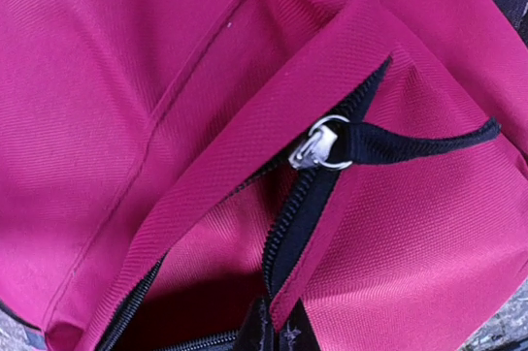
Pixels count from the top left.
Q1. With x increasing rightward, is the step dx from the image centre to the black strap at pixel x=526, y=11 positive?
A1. Yes.

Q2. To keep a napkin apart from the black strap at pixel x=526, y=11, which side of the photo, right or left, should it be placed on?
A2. Left.

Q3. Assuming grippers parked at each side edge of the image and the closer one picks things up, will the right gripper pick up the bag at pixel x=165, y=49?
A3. No.

